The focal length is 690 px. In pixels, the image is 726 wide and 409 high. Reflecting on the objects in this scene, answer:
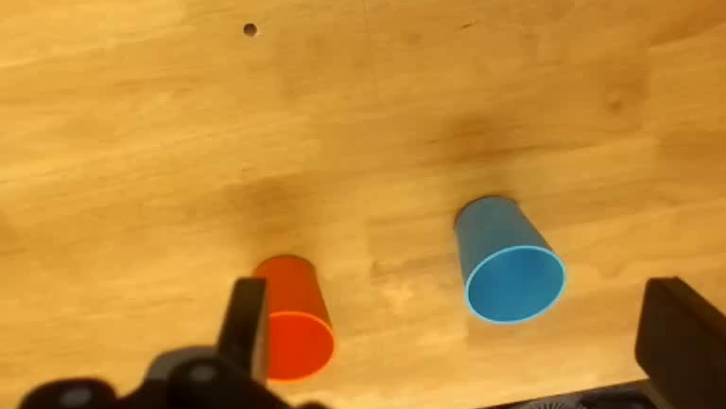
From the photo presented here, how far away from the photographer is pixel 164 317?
621 millimetres

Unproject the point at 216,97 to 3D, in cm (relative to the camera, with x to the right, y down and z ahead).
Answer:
(-11.0, -8.0, 51.8)

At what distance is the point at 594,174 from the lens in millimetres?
583

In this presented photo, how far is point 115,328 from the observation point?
0.62 m

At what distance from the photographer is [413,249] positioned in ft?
2.00

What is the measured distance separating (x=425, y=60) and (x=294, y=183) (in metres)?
0.14

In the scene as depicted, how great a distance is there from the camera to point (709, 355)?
13.5cm

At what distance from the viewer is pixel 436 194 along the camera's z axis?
577 millimetres

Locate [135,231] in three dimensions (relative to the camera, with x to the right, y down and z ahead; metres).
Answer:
(-0.191, 0.023, 0.573)

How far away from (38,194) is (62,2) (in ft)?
0.53

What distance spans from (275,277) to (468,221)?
16.8cm

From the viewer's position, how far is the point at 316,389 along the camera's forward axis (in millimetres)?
697

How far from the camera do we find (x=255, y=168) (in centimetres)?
55.1

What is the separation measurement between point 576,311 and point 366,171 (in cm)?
26.1

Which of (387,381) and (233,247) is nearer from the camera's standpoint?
(233,247)

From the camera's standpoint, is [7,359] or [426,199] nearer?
[426,199]

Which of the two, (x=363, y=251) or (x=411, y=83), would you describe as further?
(x=363, y=251)
